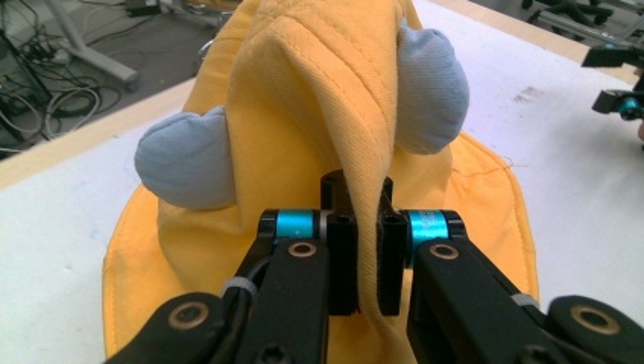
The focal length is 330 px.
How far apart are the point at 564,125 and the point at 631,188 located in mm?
105

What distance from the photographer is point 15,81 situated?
1.245 meters

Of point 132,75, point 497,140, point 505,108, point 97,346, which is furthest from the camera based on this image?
point 132,75

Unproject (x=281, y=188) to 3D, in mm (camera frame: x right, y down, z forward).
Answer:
(-18, 3, 147)

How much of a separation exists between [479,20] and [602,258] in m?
0.490

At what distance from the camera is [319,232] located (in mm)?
86

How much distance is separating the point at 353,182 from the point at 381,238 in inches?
0.65

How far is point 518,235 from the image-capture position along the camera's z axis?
0.309 meters

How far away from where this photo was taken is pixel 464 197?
12.93 inches

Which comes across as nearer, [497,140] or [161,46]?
[497,140]

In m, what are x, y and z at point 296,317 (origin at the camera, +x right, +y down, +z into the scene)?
(-0.004, 0.022, 0.054)

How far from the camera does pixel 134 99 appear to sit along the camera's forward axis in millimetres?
1399

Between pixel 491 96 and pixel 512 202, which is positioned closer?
pixel 512 202

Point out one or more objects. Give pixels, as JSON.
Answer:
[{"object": "yellow cloth", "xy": [357, 114]}]

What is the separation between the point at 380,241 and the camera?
0.285 ft

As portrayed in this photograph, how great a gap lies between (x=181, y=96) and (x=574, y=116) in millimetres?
531

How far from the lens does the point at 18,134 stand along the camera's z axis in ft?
3.934

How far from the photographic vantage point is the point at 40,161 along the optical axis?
0.380 m
